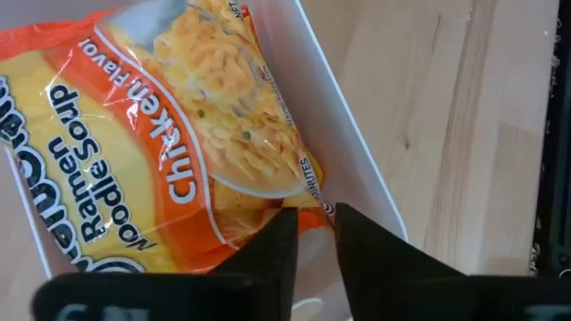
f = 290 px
<question>Relative to the hand, does the orange Maruchan noodle packet at [169, 152] fall on the left or right?</question>
<answer>left</answer>
<question>Report the orange Maruchan noodle packet at [169, 152]'s offset above or below the gripper's aim line in the gripper's frame.</question>
<answer>up 21 mm</answer>
<question>From this vantage point, how far off is the orange Maruchan noodle packet at [169, 152]?</question>
<answer>111 mm</answer>
